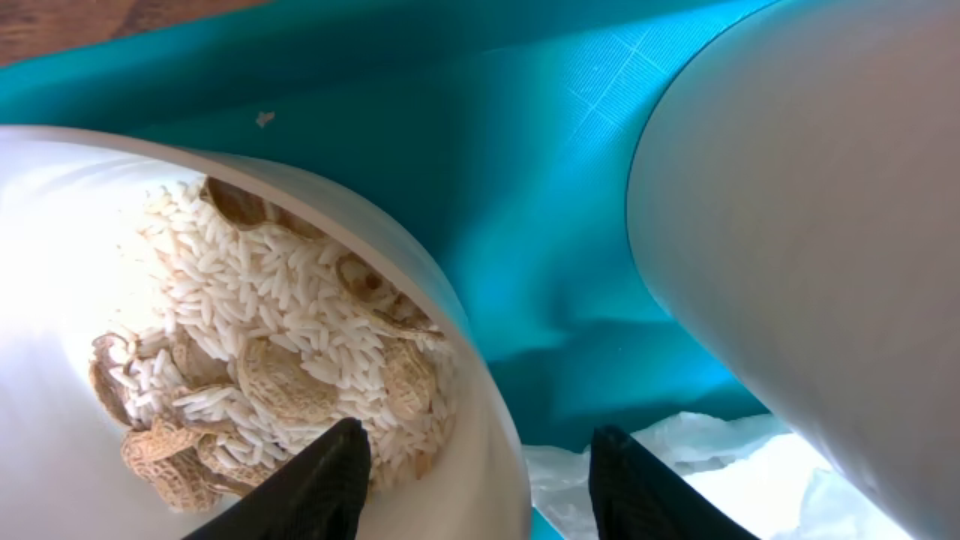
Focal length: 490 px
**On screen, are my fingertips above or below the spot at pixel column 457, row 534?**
The fingertips appear above the spot at pixel column 457, row 534 in the 2D image.

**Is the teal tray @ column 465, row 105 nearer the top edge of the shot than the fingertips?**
Yes.

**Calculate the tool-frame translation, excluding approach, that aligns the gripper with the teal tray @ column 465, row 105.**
In gripper coordinates, pointing the fingers straight at the teal tray @ column 465, row 105 calls for a shift of 0.2 cm to the left and 5.9 cm up.

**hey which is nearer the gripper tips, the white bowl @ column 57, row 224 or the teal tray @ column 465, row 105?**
The jaws are nearer to one of the white bowl @ column 57, row 224 and the teal tray, namely the teal tray.

